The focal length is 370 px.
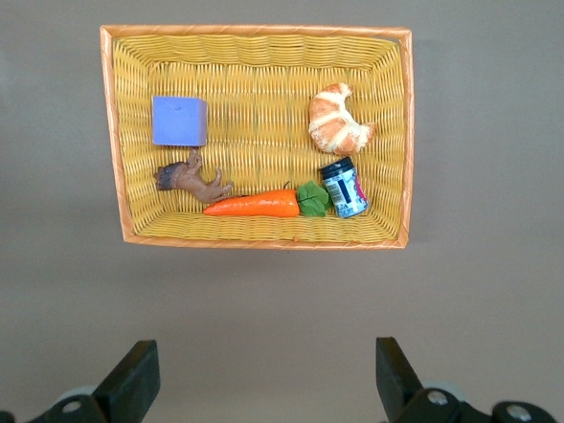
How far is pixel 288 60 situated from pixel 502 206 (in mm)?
382

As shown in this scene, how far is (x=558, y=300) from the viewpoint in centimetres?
56.6

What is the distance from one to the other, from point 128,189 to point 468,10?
53.0 cm

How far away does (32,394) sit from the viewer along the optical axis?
63.5 centimetres

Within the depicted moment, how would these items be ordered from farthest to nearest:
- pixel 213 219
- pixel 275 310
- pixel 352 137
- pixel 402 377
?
pixel 275 310
pixel 213 219
pixel 352 137
pixel 402 377

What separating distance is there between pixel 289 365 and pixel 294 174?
31.1 centimetres

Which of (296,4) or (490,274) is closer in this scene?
(296,4)

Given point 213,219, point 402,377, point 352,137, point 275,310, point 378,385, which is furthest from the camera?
point 275,310

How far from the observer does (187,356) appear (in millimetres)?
611

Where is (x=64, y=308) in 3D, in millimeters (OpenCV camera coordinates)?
(-351, 157, 606)

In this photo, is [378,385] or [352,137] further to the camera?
[352,137]

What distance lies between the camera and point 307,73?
20.51 inches

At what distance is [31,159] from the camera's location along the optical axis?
1.856 ft

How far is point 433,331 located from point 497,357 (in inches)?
4.59

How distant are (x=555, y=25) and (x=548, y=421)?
0.601 meters

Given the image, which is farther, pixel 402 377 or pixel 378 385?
pixel 378 385

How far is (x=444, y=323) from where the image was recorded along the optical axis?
0.582 metres

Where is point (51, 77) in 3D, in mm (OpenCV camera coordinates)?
(-336, -195, 544)

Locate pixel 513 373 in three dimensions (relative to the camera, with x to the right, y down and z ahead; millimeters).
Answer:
(380, 266, 591)

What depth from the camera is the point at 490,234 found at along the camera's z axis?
55.3 centimetres

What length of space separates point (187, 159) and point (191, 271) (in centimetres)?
17.5

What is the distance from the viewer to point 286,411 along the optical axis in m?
0.621

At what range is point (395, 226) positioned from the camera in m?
0.512
